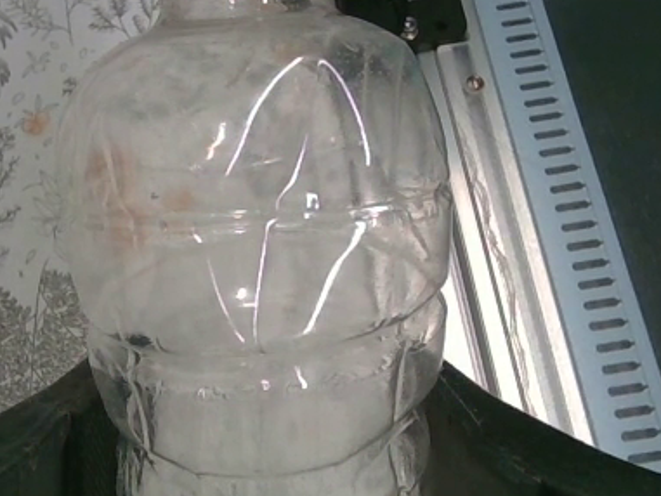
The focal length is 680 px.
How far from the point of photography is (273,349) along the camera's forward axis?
0.09m

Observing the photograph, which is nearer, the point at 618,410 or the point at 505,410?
the point at 505,410

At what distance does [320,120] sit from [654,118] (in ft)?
1.19

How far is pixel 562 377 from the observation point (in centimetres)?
35.2

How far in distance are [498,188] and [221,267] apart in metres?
0.32

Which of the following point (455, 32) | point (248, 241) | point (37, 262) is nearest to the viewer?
point (248, 241)

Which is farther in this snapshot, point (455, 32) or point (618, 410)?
point (455, 32)

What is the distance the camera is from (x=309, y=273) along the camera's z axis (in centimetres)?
8.8

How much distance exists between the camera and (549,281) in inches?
14.51

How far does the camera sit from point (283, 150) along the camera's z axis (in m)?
0.09

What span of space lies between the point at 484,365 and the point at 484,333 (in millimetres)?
16

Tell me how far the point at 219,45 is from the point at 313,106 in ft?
0.05

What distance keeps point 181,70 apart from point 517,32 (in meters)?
0.37

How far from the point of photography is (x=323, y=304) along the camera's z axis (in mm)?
88

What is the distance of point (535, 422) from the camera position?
0.10 meters

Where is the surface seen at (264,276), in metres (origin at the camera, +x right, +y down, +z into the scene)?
(-0.009, 0.004, 0.087)

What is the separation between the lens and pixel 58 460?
0.09 meters

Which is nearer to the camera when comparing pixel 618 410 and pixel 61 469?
pixel 61 469

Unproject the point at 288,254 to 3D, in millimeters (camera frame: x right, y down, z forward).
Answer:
(-5, 1, 87)

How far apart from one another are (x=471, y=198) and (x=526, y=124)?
57 mm

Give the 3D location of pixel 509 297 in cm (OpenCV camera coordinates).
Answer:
(9.3, 2.6, 36.6)

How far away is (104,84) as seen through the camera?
3.81 inches

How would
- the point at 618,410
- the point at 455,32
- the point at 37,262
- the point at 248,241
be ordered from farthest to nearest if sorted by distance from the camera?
the point at 455,32, the point at 37,262, the point at 618,410, the point at 248,241
